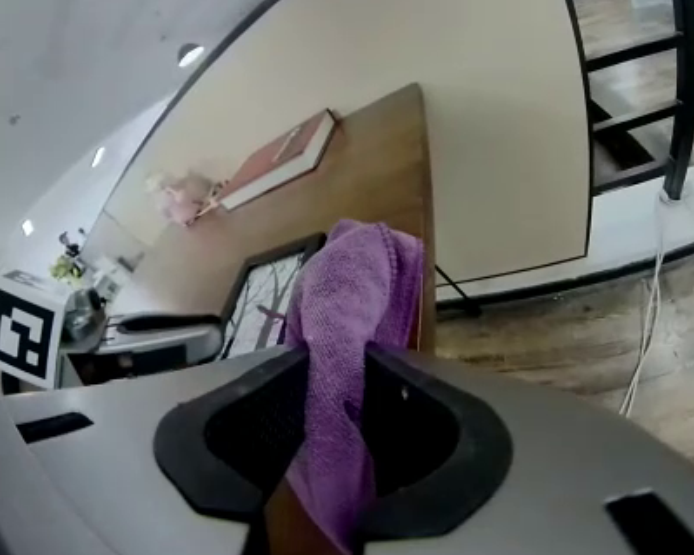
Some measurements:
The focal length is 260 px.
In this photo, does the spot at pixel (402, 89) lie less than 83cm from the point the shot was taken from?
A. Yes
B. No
A
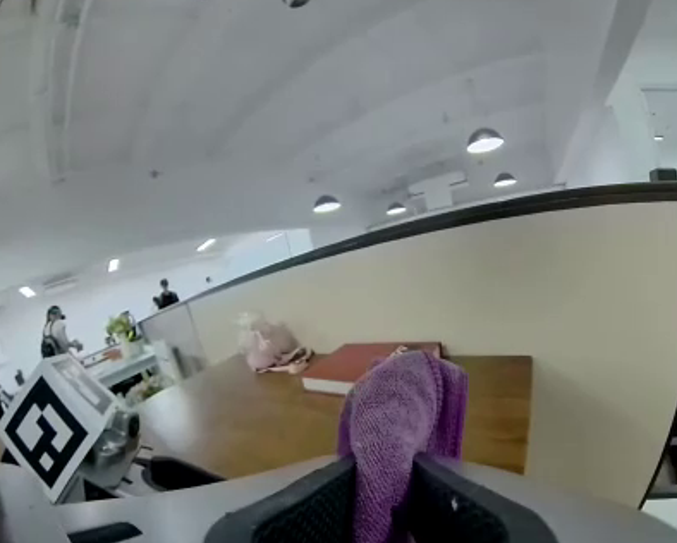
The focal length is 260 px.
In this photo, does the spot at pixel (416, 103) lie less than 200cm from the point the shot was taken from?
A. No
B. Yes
A
